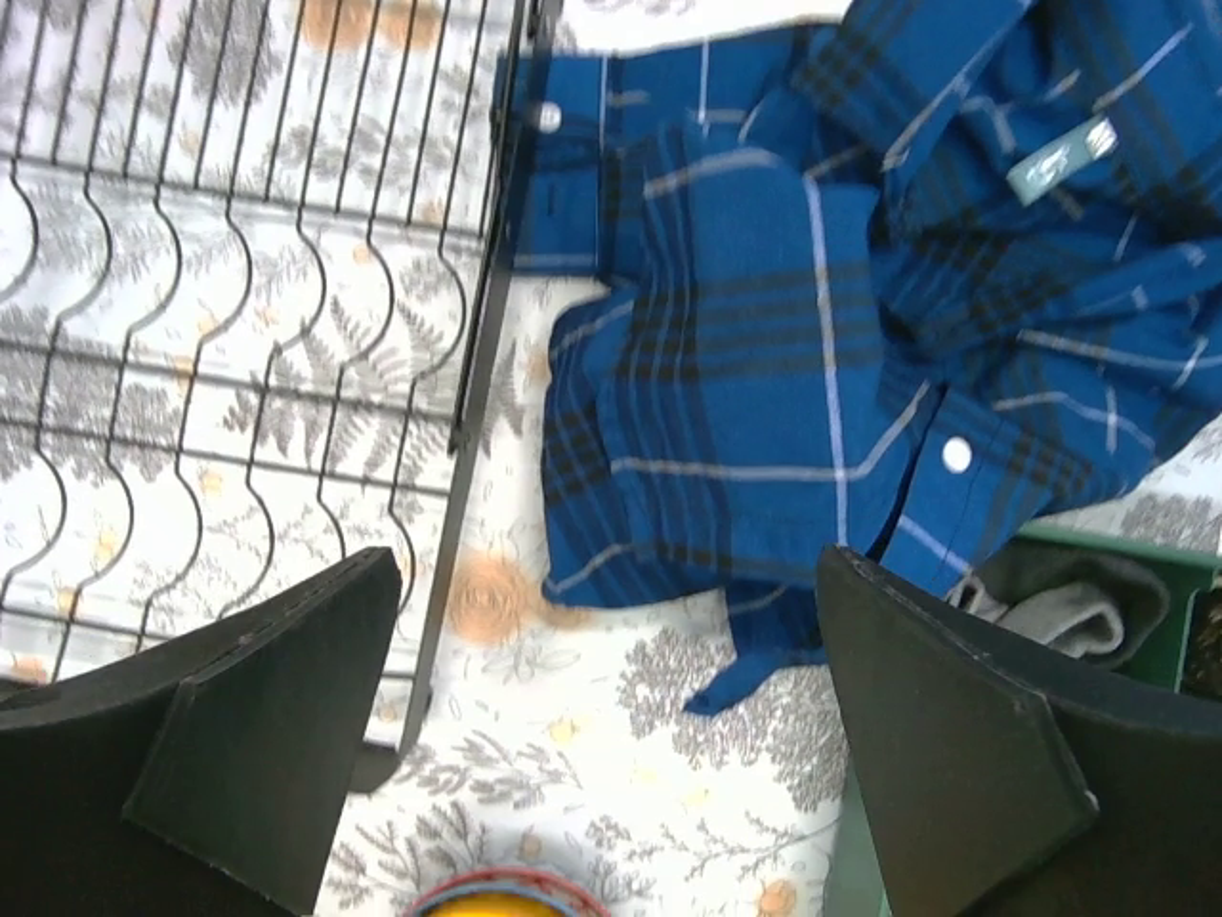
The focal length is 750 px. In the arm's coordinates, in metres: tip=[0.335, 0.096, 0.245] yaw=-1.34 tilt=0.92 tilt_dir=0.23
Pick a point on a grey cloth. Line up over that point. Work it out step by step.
Grey cloth: pixel (1093, 606)
Where the gripper would land: (609, 530)
Error right in the picture ≈ 0.199 m
Error up in the picture ≈ -0.030 m
Picture right, in the arm's axes = (cos(yaw), sin(yaw)) = (cos(-1.34), sin(-1.34)) = (0.229, -0.973)
Picture up, in the arm's axes = (-sin(yaw), cos(yaw)) = (0.973, 0.229)
Move = error right · picture right + error up · picture up = 0.199 · (0.229, -0.973) + (-0.030) · (0.973, 0.229) = (0.016, -0.200) m
Target = tip + move = (0.335, 0.096) + (0.016, -0.200) = (0.351, -0.104) m
Length of the move = √(0.016² + (-0.200)²) = 0.201 m
Lined up before the move (within 0.02 m)? 0.201 ≥ 0.02, so no
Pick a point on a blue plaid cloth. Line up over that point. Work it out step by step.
Blue plaid cloth: pixel (842, 344)
Where the gripper would land: (609, 530)
Error right in the picture ≈ 0.077 m
Error up in the picture ≈ 0.064 m
Picture right, in the arm's axes = (cos(yaw), sin(yaw)) = (cos(-1.34), sin(-1.34)) = (0.229, -0.973)
Picture up, in the arm's axes = (-sin(yaw), cos(yaw)) = (0.973, 0.229)
Move = error right · picture right + error up · picture up = 0.077 · (0.229, -0.973) + 0.064 · (0.973, 0.229) = (0.080, -0.060) m
Target = tip + move = (0.335, 0.096) + (0.080, -0.060) = (0.415, 0.036) m
Length of the move = √(0.080² + (-0.060)²) = 0.100 m
Lined up before the move (within 0.02 m)? 0.100 ≥ 0.02, so no
